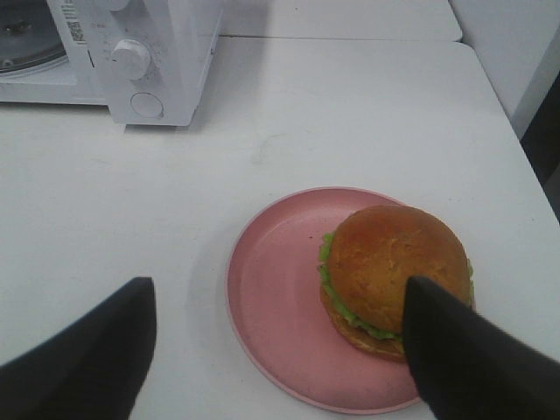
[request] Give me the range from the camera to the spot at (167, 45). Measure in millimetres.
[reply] 447
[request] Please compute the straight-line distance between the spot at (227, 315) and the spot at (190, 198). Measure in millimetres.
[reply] 144
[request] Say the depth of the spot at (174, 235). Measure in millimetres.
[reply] 436
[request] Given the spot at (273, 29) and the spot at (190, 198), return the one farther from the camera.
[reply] spot at (273, 29)
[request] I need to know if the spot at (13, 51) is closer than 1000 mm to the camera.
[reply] Yep.
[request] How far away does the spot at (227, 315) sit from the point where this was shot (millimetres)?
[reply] 379
